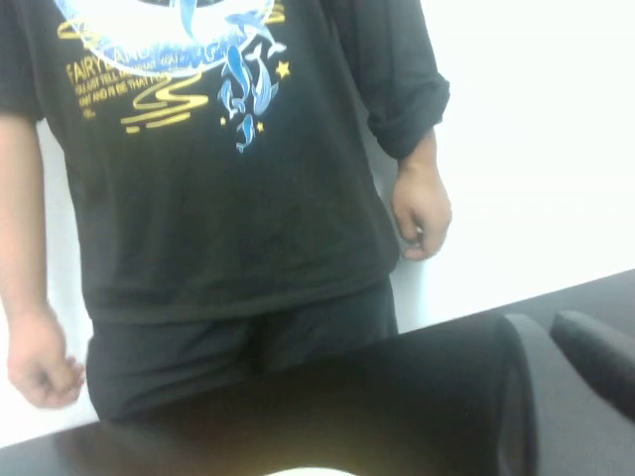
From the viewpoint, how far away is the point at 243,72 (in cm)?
54.7

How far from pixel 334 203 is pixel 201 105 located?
16.7 cm

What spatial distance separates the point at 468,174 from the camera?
0.738m

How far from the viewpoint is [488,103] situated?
723mm

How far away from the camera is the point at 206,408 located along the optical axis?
0.557 meters

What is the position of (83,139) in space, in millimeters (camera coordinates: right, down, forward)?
(-208, -98, 557)

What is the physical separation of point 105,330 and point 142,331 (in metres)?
0.043

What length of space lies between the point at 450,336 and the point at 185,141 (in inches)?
11.95

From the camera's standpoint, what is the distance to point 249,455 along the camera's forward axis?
47.8cm

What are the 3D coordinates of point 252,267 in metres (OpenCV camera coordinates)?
(-0.057, 0.023, 0.603)

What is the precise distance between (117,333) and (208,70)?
0.280 m

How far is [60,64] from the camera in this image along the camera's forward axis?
54.7cm

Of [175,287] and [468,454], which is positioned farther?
[175,287]

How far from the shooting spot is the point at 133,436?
54.6 centimetres

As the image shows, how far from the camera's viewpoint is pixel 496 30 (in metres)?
0.705

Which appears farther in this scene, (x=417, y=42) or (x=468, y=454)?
(x=417, y=42)

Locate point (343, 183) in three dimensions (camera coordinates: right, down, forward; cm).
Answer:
(3.6, -6.3, 61.8)

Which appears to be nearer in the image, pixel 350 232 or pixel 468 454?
pixel 468 454

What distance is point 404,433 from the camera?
0.451 metres

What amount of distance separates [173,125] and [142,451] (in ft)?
0.949

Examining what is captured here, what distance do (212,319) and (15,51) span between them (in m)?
0.332
